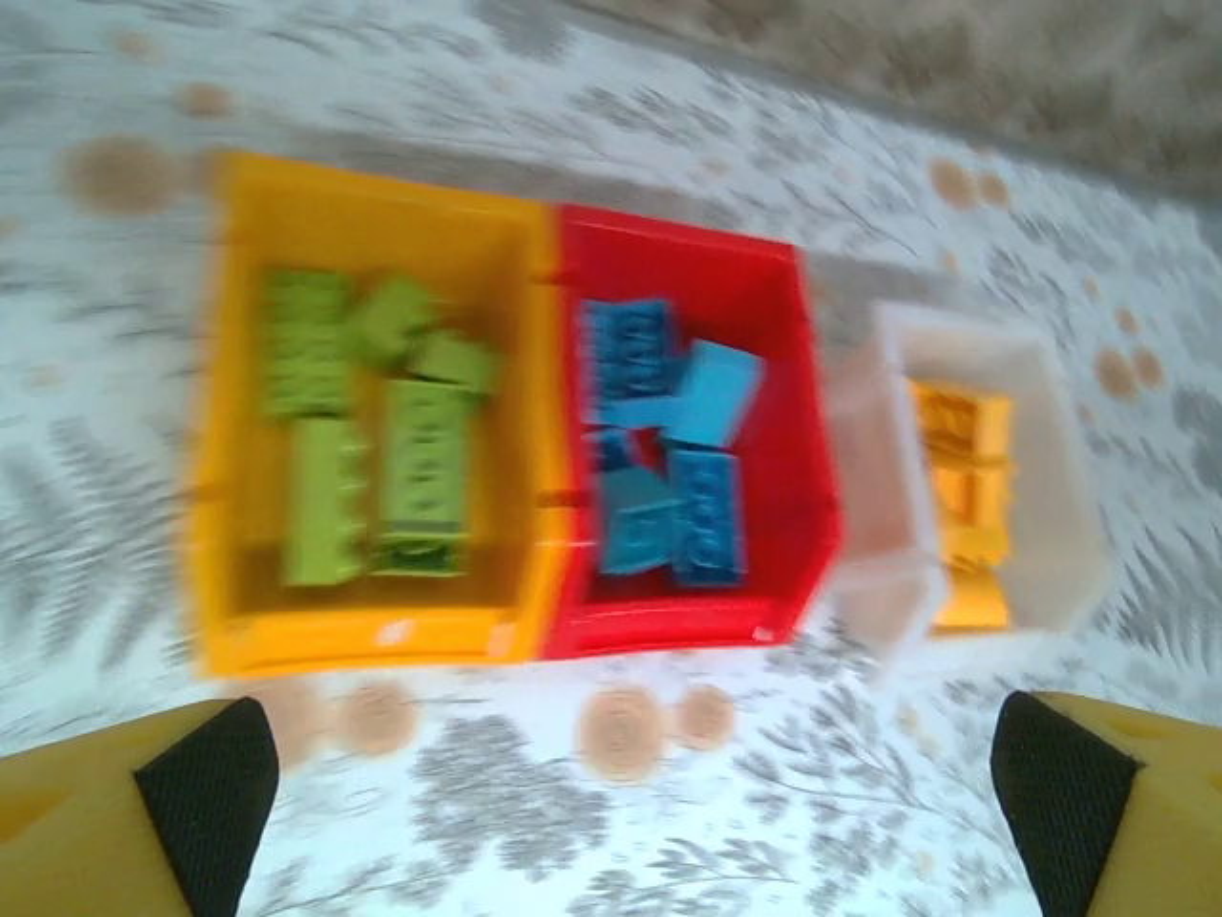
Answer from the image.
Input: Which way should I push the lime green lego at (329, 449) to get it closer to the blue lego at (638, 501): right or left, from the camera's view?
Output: right
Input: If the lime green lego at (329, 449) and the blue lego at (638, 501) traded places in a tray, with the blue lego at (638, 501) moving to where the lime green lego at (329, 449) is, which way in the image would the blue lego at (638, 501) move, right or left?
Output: left
